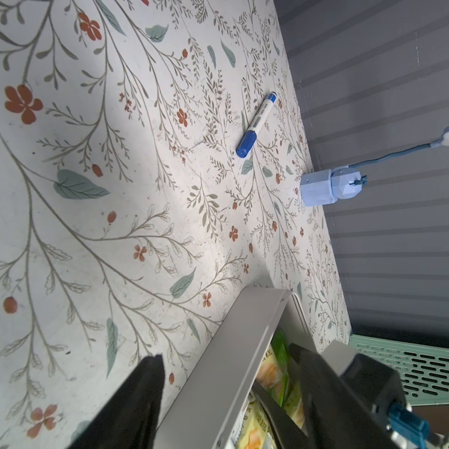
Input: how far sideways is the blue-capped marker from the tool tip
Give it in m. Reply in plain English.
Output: The lateral shift required before the jaws line up with the blue-capped marker is 0.039 meters right.
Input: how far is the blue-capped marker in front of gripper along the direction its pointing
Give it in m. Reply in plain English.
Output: Projected onto the approach axis, the distance from the fingertips to the blue-capped marker comes to 0.288 meters.
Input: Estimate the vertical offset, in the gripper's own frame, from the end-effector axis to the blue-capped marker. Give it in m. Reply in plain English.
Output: In the tool frame, the up-or-down offset from the tool line to the blue-capped marker is 0.049 meters up.
